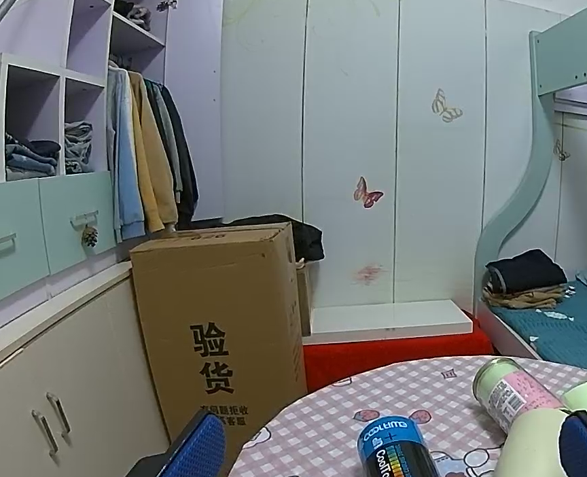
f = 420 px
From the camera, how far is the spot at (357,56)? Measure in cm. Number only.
169.5
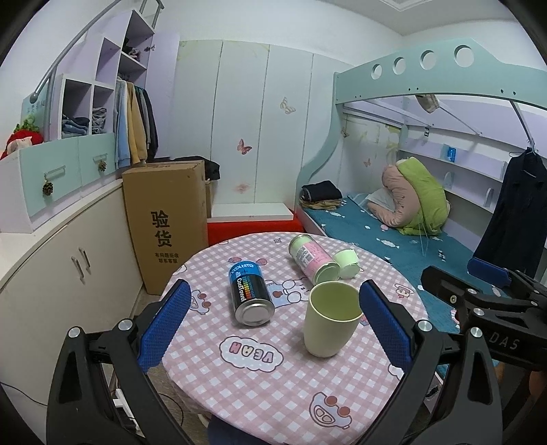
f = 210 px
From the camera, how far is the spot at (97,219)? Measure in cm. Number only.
71.5
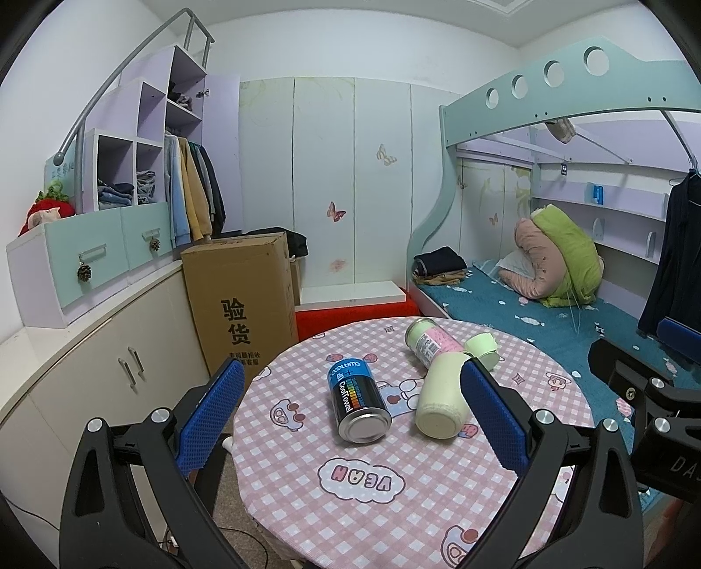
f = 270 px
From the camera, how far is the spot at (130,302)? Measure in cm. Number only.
65.8
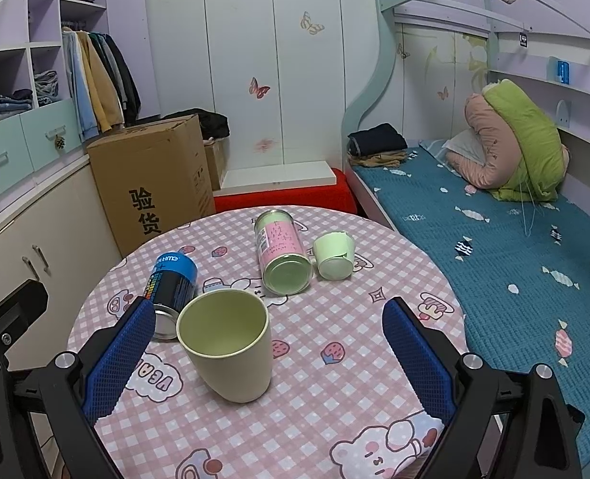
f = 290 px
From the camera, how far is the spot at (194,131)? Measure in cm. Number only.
117.6
